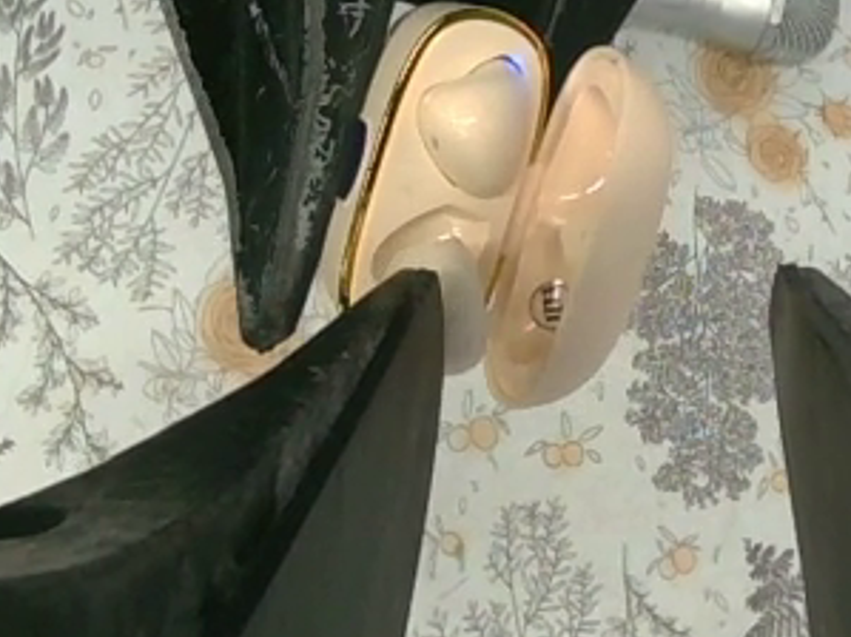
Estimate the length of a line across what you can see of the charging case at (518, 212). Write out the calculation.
True span ≈ 4.2 cm
Endpoints: (362, 161), (646, 255)
Span in the image = √((646 - 362)² + (255 - 161)²) = 299 px
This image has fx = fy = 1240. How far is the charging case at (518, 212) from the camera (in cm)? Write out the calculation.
Distance = focal length × true span / span in the image = 1240 × 4.2 / 299 = 17.4 cm
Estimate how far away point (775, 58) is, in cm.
54.8
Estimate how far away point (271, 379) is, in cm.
10.4
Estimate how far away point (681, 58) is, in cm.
56.2
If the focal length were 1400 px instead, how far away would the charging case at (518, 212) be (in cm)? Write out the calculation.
Distance = focal length × true span / span in the image = 1400 × 4.2 / 299 = 19.7 cm
